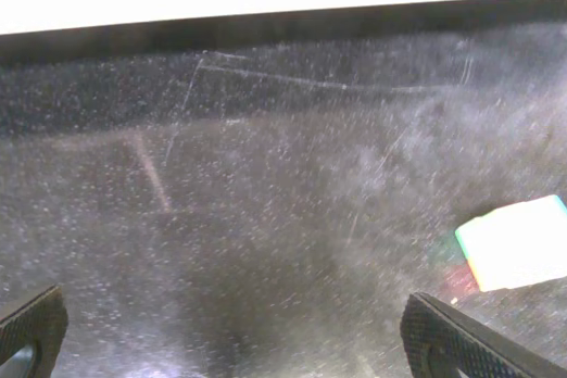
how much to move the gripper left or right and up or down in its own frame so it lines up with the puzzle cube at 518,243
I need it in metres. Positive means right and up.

[0.20, -0.08]

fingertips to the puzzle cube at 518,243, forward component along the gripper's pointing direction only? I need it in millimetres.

135

